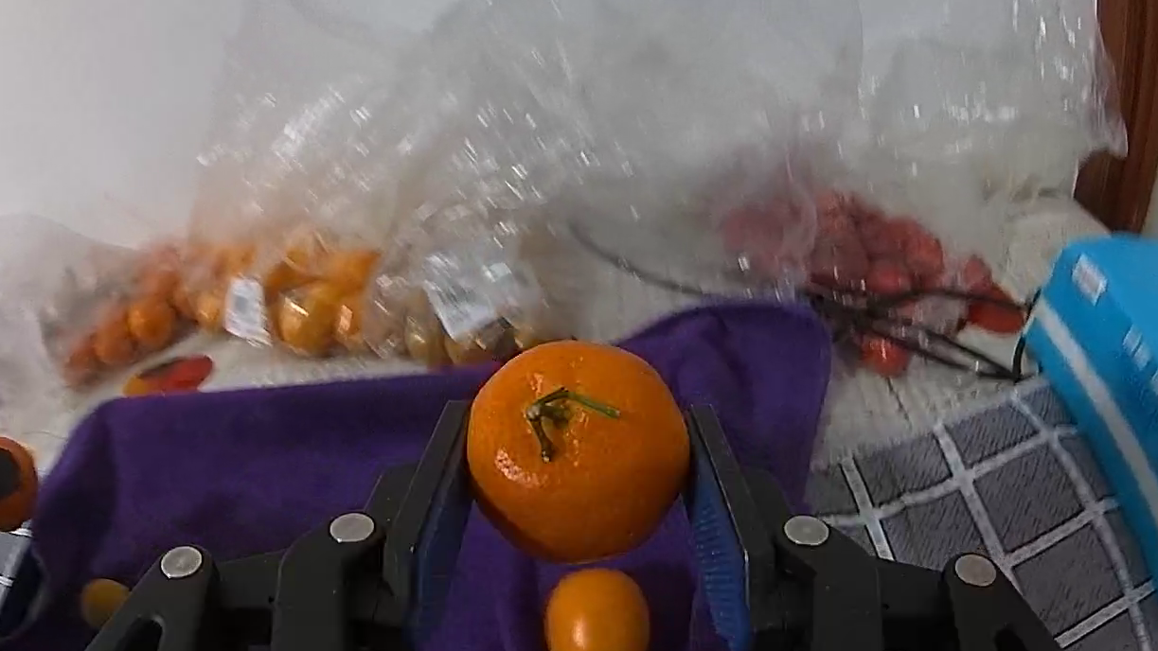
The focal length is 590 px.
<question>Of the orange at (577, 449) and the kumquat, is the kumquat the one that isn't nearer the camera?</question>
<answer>Yes.</answer>
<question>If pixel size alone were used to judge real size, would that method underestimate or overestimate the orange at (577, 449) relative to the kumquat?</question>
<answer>Overestimate.</answer>
